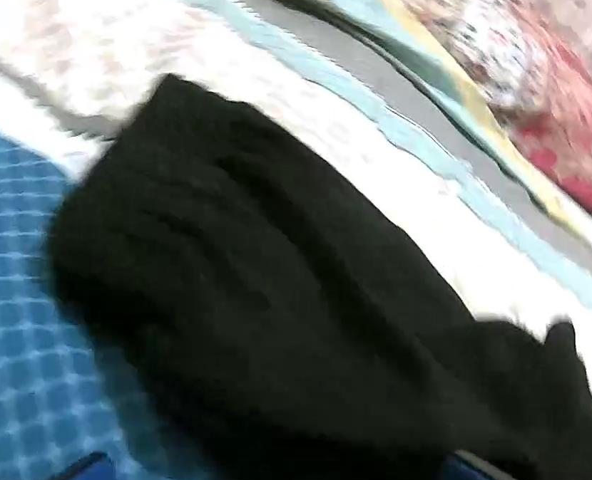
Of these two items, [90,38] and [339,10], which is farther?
[339,10]

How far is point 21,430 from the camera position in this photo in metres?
0.15

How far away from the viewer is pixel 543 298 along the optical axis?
1.692 ft

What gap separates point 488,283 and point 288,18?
1.286ft

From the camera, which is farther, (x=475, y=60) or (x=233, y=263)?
(x=475, y=60)

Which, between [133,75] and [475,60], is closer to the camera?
[133,75]

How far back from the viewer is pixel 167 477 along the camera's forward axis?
0.535 feet

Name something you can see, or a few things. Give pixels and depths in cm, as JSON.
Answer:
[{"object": "pale quilt", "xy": [143, 24], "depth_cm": 40.1}]

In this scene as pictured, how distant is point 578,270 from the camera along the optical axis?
2.086 feet

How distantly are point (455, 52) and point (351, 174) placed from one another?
0.43 meters

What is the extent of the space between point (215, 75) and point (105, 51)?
3.52 inches

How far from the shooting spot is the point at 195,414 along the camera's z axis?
0.564 ft

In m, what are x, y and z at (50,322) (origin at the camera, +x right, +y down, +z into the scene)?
(-0.091, 0.028, 0.180)

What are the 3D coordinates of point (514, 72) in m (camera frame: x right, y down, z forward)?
(0.331, -0.268, 0.742)

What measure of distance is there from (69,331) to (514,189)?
0.64 meters

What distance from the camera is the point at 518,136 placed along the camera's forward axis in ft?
2.54

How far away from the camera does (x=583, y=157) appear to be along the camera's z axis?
79.5 cm

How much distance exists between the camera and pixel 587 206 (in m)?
0.83
